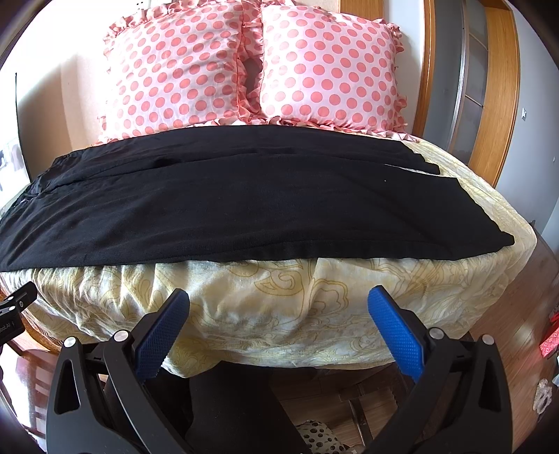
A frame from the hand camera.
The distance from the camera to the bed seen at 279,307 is 12.0 cm.
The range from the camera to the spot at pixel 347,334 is 14.1 cm.
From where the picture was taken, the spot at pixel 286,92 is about 45.1 cm away.
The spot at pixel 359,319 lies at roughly 13.3 cm from the camera.
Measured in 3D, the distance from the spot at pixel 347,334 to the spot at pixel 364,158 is 27.4 cm.
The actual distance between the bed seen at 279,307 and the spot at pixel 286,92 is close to 49.9 cm.
